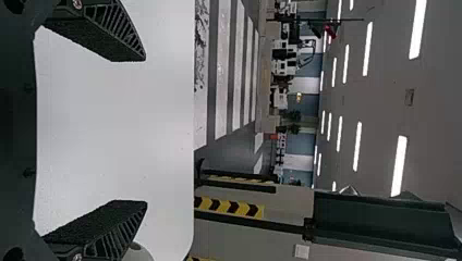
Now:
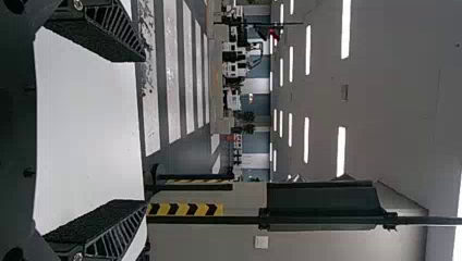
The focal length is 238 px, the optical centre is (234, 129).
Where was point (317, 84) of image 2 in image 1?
[376, 86]
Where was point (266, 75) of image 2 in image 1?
[316, 74]
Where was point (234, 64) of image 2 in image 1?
[284, 62]
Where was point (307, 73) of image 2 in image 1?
[365, 74]
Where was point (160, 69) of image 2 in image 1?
[212, 65]
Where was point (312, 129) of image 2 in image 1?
[364, 136]
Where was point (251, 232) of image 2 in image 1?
[292, 240]
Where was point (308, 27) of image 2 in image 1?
[370, 24]
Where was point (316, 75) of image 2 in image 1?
[375, 77]
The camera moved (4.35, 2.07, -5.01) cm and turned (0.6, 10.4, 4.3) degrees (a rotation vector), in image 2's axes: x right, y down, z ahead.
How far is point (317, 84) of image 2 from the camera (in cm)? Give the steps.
Match in image 1: (376, 86)
Lens distortion: small
Without the rotation = (376, 86) rotated by (-0.6, -10.4, -4.3) degrees = (319, 84)
Disparity in x = 319 - 317 = 2 px, too small to triangulate
Depth: about 551.3 cm
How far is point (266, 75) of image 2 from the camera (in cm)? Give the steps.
Match in image 1: (316, 74)
Lens distortion: small
Without the rotation = (316, 74) rotated by (-0.6, -10.4, -4.3) degrees = (266, 75)
Disparity in x = 266 - 266 = 0 px, too small to triangulate
Depth: about 1161.6 cm
